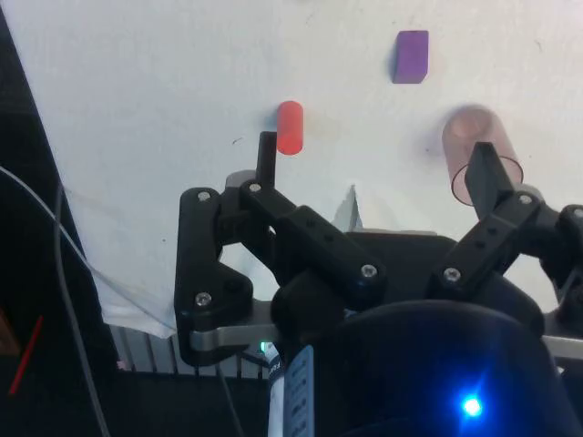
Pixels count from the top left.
[INFO] the block seen at [412, 64] actual length: 1.9 inches
[INFO] width (the block seen at [412, 64]): 1.2 inches
[INFO] the block seen at [412, 64] range from camera: 21.3 inches
